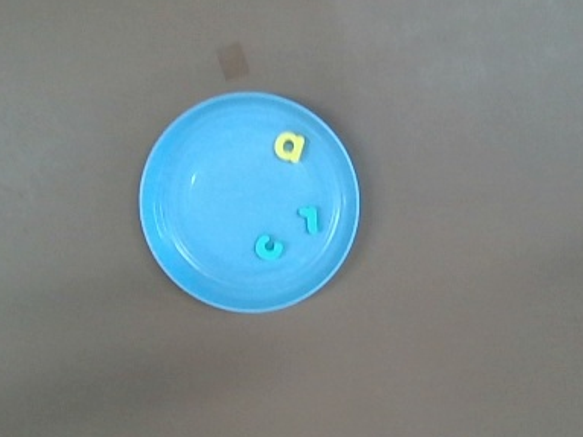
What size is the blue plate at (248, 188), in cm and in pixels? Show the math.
Physical span ≈ 19.7 cm
Edges: (249, 93), (249, 311)
Span in pixels = 311 - 93 = 218 px
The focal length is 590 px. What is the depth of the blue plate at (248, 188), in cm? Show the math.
Distance = focal length * physical span / span in pixels = 590 * 19.7 / 218 = 53.3 cm
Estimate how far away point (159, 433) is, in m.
0.585
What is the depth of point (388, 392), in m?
0.581
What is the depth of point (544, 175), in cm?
55.1
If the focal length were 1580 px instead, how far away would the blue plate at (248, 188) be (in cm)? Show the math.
Distance = focal length * physical span / span in pixels = 1580 * 19.7 / 218 = 142.8 cm
